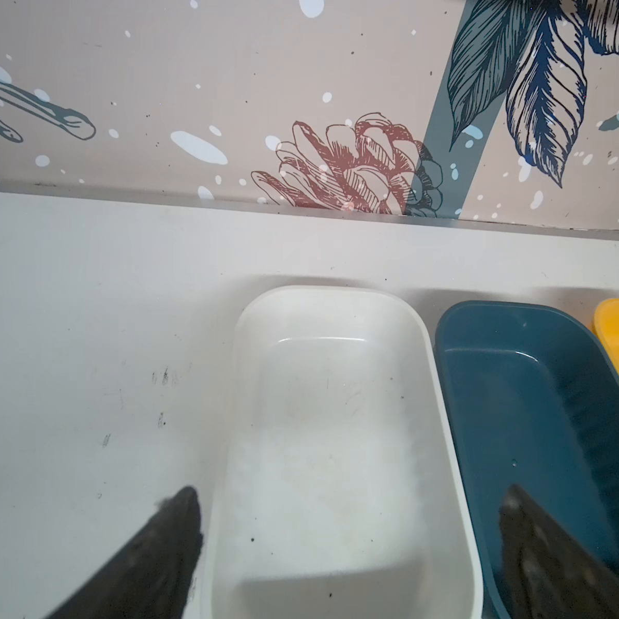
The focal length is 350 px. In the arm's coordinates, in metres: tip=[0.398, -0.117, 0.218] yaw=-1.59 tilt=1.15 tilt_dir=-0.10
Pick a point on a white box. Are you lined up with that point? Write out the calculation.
White box: pixel (327, 301)
Going straight down, the gripper lands at: (300, 563)
Error right in the picture: about 0.006 m
Error up in the picture: about 0.184 m
Picture right, in the arm's axes = (cos(yaw), sin(yaw)) = (cos(-1.59), sin(-1.59)) = (-0.019, -1.000)
Picture up, in the arm's axes = (-sin(yaw), cos(yaw)) = (1.000, -0.019)
Move = error right * picture right + error up * picture up = 0.006 * (-0.019, -1.000) + 0.184 * (1.000, -0.019) = (0.184, -0.009) m
New position = tip + move = (0.398, -0.117) + (0.184, -0.009) = (0.582, -0.126) m
Distance to move = sqrt(0.184^2 + (-0.009)^2) = 0.184 m
Lined up (within 0.02 m)? 0.184 >= 0.02, so no
